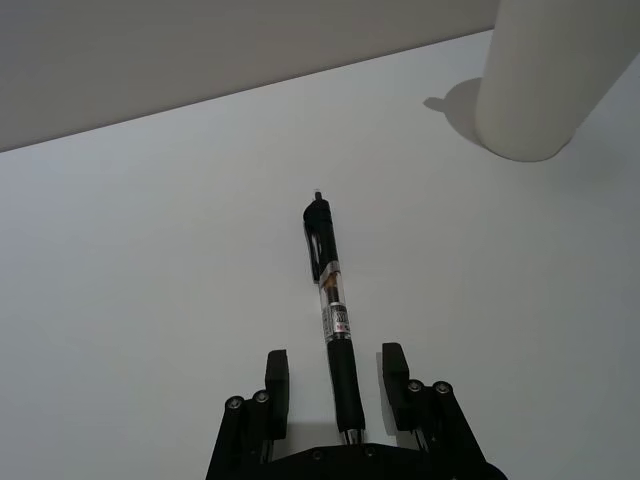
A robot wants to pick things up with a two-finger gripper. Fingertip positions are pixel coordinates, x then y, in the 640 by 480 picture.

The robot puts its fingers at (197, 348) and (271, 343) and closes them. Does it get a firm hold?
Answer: No

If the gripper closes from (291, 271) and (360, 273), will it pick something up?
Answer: Yes

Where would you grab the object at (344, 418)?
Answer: [[299, 311], [367, 302]]

